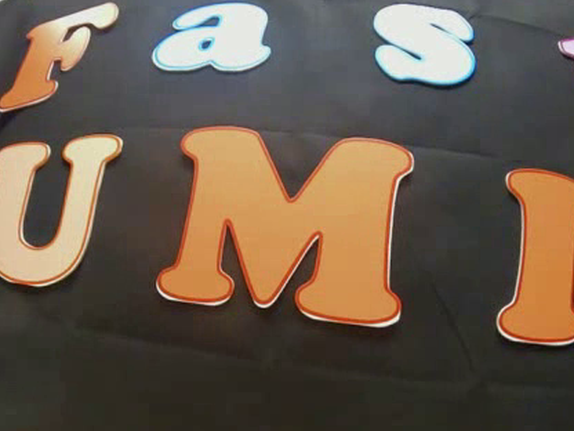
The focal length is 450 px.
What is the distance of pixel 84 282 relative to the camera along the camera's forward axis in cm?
63.4

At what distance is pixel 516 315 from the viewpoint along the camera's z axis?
0.55 metres

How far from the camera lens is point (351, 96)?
27.27 inches

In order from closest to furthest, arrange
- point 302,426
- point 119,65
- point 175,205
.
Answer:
1. point 302,426
2. point 175,205
3. point 119,65

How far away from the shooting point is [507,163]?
2.055 ft

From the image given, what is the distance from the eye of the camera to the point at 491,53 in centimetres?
71.3

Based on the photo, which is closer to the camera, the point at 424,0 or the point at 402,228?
the point at 402,228

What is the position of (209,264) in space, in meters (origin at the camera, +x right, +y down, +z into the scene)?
(-0.112, 0.079, 0.620)

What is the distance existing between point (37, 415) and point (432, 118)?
85.4cm

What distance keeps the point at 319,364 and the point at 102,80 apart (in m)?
0.69

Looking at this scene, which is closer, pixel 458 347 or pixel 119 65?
pixel 458 347

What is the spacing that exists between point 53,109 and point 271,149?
1.493 feet

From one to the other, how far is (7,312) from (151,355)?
293 mm

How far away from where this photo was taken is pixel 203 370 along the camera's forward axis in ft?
1.91

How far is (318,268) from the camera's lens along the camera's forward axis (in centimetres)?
60.0

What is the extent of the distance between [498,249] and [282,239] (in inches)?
12.44

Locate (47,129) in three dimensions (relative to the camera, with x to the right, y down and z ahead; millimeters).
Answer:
(-447, -208, 743)

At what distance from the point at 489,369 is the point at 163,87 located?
2.416 ft

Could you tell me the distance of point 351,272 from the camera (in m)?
0.59

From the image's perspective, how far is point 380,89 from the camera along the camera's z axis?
2.275ft

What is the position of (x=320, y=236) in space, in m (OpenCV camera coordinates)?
(0.047, 0.033, 0.613)

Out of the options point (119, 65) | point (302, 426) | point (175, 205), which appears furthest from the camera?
point (119, 65)
